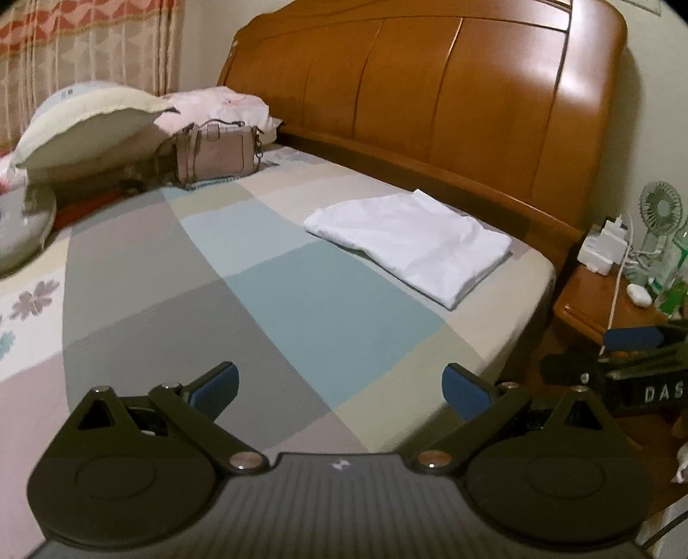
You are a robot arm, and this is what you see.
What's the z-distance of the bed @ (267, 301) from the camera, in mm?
Approximately 325 millimeters.
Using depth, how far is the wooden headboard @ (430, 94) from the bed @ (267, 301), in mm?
It comes to 601 millimeters.
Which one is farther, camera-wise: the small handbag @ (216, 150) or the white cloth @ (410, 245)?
It would be the small handbag.
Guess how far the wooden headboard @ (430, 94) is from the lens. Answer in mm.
Around 610 millimeters.
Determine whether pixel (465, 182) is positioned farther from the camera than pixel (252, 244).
yes
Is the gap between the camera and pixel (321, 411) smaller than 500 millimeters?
yes
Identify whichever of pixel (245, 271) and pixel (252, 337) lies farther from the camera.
Probably pixel (245, 271).
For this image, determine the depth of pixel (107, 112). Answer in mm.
It's roughly 474 millimeters from the lens.
